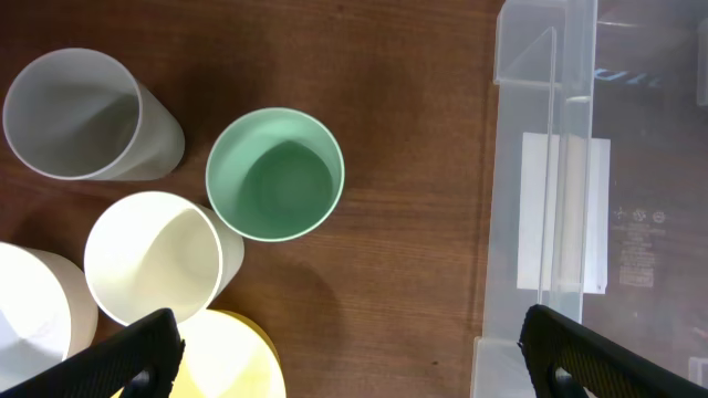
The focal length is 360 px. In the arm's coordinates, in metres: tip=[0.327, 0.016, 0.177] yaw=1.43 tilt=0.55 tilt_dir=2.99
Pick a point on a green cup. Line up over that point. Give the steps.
Green cup: at (277, 160)
Spot straight below the gripper: (350, 266)
Offset right in the picture ≈ -0.058 m
Offset up in the picture ≈ 0.083 m
Picture right, in the arm's axes = (cos(yaw), sin(yaw)) = (cos(1.43), sin(1.43)) = (0.140, 0.990)
Picture up, in the arm's axes = (-sin(yaw), cos(yaw)) = (-0.990, 0.140)
Move = offset right × picture right + offset up × picture up = -0.058 × (0.140, 0.990) + 0.083 × (-0.990, 0.140) = (-0.090, -0.046) m
Goal = tip + move = (0.327, 0.016) + (-0.090, -0.046) = (0.237, -0.030) m
Length of the move = √((-0.090)² + (-0.046)²) = 0.101 m
Lined up already (within 0.02 m)? 0.101 ≥ 0.02, so no
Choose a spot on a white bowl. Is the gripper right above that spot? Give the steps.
White bowl: at (48, 305)
Spot straight below the gripper: (350, 266)
Offset right in the picture ≈ -0.232 m
Offset up in the picture ≈ -0.032 m
Picture right, in the arm's axes = (cos(yaw), sin(yaw)) = (cos(1.43), sin(1.43)) = (0.140, 0.990)
Picture up, in the arm's axes = (-sin(yaw), cos(yaw)) = (-0.990, 0.140)
Move = offset right × picture right + offset up × picture up = -0.232 × (0.140, 0.990) + (-0.032) × (-0.990, 0.140) = (-0.001, -0.234) m
Goal = tip + move = (0.327, 0.016) + (-0.001, -0.234) = (0.326, -0.218) m
Length of the move = √((-0.001)² + (-0.234)²) = 0.234 m
Lined up (within 0.02 m)? 0.234 ≥ 0.02, so no
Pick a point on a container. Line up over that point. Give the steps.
Container: at (605, 154)
Spot straight below the gripper: (350, 266)
Offset right in the picture ≈ 0.207 m
Offset up in the picture ≈ 0.093 m
Picture right, in the arm's axes = (cos(yaw), sin(yaw)) = (cos(1.43), sin(1.43)) = (0.140, 0.990)
Picture up, in the arm's axes = (-sin(yaw), cos(yaw)) = (-0.990, 0.140)
Move = offset right × picture right + offset up × picture up = 0.207 × (0.140, 0.990) + 0.093 × (-0.990, 0.140) = (-0.063, 0.218) m
Goal = tip + move = (0.327, 0.016) + (-0.063, 0.218) = (0.264, 0.234) m
Length of the move = √((-0.063)² + 0.218²) = 0.227 m
Lined up already (within 0.02 m)? 0.227 ≥ 0.02, so no
